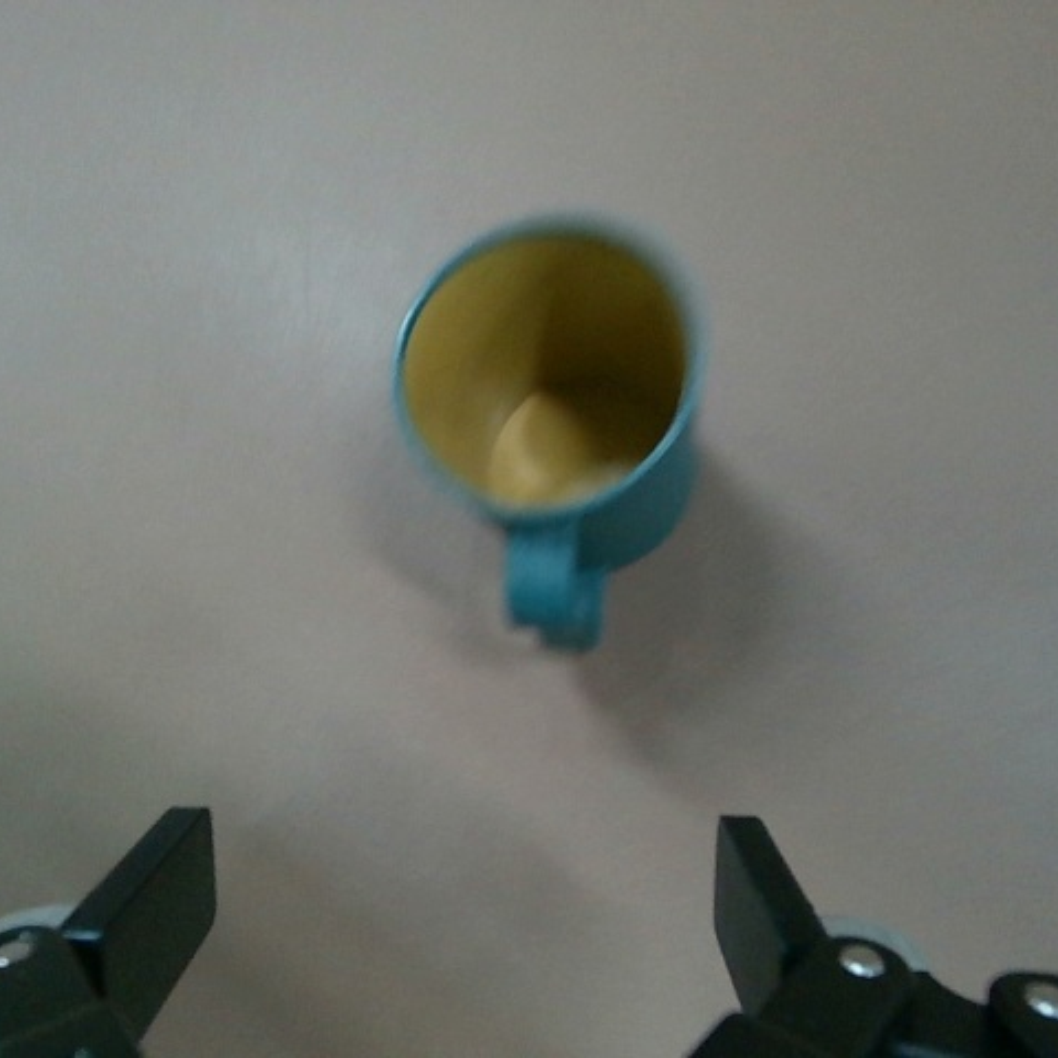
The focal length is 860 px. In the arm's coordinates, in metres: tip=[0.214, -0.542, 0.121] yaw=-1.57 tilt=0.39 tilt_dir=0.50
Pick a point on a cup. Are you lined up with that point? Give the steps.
Cup: pixel (549, 375)
Going straight down, the gripper lands at: (565, 816)
Gap right in the image ≈ 0.000 m
Gap up in the image ≈ 0.155 m
Image right, in the arm's axes = (cos(yaw), sin(yaw)) = (cos(-1.57), sin(-1.57)) = (0.001, -1.000)
Image up, in the arm's axes = (-sin(yaw), cos(yaw)) = (1.000, 0.001)
Move = gap right × image right + gap up × image up = 0.000 × (0.001, -1.000) + 0.155 × (1.000, 0.001) = (0.155, 0.000) m
Goal = tip + move = (0.214, -0.542) + (0.155, 0.000) = (0.369, -0.542) m
Distance to move = √(0.155² + 0.000²) = 0.155 m
Lined up (within 0.02 m)? 0.155 ≥ 0.02, so no
